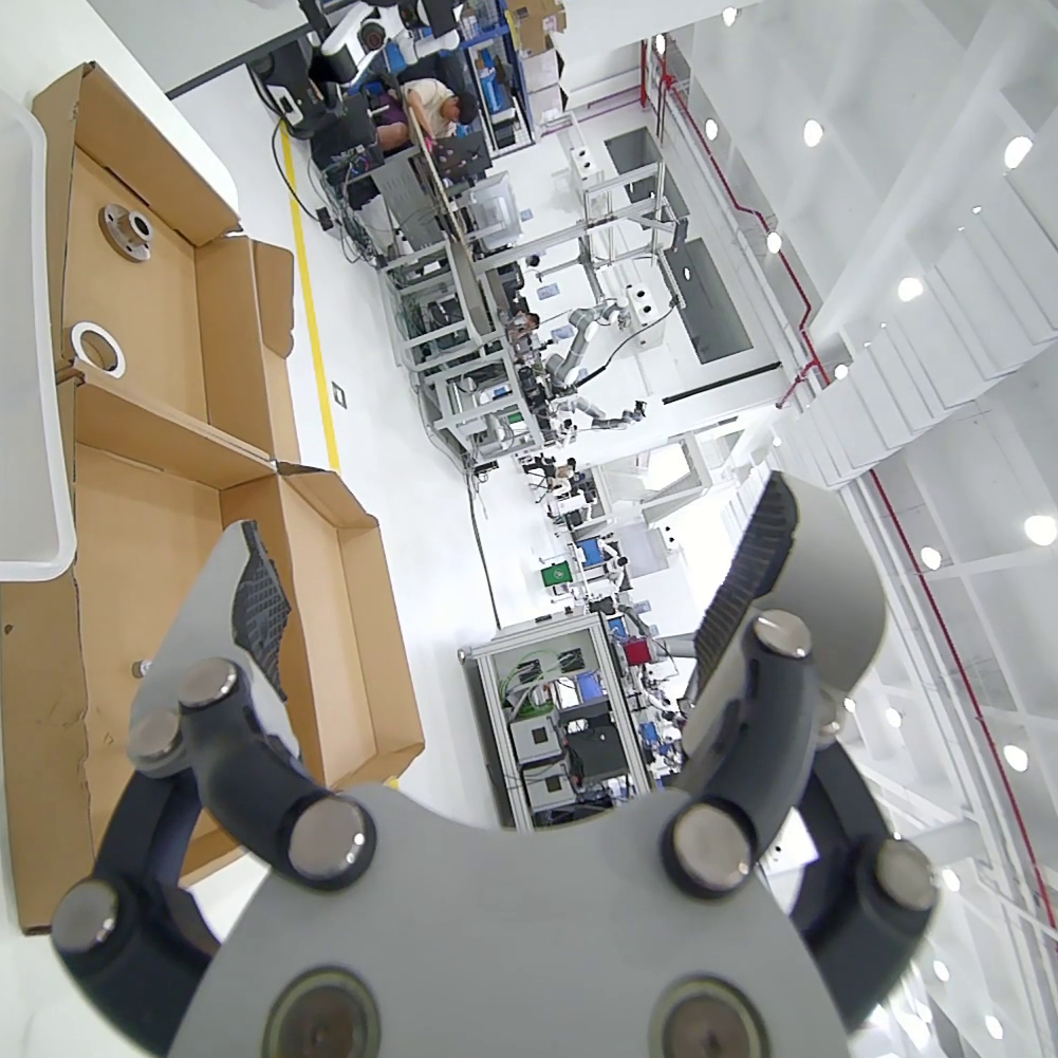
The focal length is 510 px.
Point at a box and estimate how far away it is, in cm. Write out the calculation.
Position in the image: (534, 13)
Opposite edges: (509, 25), (564, 11)
Size in the image = sqrt((564 - 509)^2 + (25 - 11)^2) = 57 px
Real size: about 40.8 cm
Distance = focal length * real size / size in the image = 510 * 40.8 / 57 = 365.1 cm
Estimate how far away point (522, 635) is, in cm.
304.8
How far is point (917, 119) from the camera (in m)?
3.15
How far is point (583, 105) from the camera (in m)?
6.02
